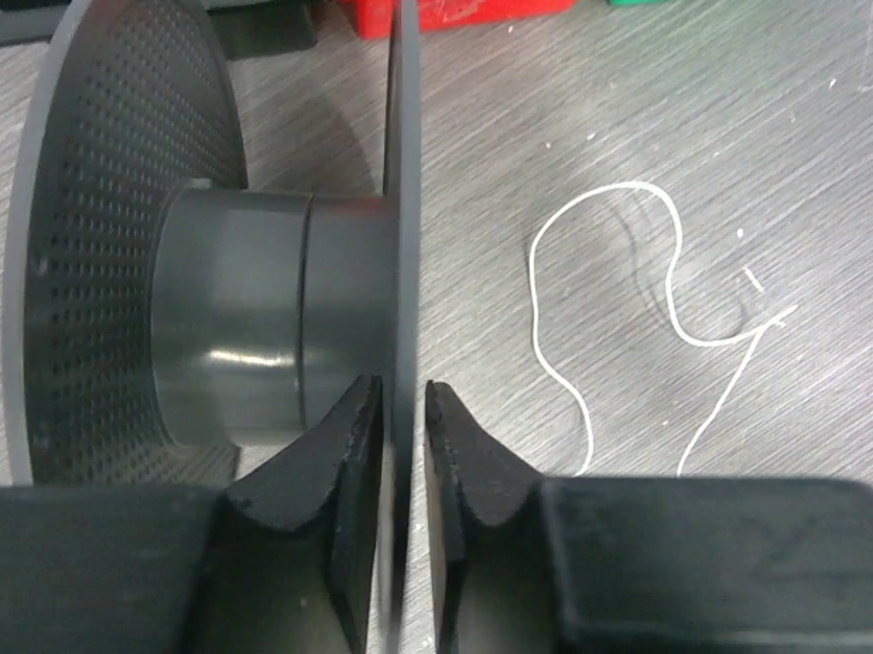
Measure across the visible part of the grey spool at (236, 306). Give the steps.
Actual size ≈ 7.5 cm
Edges: (5, 295), (415, 315)
Size in pixels = √((415 − 5)² + (315 − 295)²) = 410 px
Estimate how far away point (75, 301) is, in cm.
13.0
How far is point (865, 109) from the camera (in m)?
0.307
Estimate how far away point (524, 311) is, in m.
0.304
